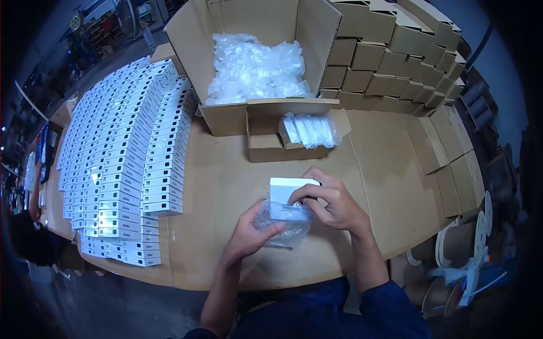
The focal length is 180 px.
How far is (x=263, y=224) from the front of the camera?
1.121 ft

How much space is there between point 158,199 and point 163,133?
0.19 meters

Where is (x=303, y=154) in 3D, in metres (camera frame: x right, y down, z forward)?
(0.101, -0.042, 0.485)

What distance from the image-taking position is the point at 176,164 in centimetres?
43.1

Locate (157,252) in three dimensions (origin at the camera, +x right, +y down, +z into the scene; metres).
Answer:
(-0.312, 0.235, 0.382)

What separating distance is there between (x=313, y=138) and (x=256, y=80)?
24.8cm

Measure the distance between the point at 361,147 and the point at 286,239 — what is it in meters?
0.40

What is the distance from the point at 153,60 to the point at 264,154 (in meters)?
0.51

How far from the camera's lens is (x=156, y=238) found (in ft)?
1.31

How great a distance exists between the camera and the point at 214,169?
47.7cm

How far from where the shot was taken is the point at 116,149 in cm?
31.7

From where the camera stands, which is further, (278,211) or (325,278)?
(325,278)

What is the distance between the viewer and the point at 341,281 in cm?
41.9

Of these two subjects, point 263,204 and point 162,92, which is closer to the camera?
point 263,204

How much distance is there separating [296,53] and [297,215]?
45.8 centimetres

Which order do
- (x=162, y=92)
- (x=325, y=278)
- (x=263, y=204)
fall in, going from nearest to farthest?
1. (x=263, y=204)
2. (x=325, y=278)
3. (x=162, y=92)

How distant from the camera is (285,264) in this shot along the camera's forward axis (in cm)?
40.1

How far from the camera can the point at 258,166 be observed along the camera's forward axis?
488 mm

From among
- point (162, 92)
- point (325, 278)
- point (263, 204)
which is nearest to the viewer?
point (263, 204)

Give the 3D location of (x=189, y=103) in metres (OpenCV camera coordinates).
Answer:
(-0.255, -0.219, 0.504)

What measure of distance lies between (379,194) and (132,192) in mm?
703

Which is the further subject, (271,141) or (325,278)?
(271,141)

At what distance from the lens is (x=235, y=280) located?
1.090 feet
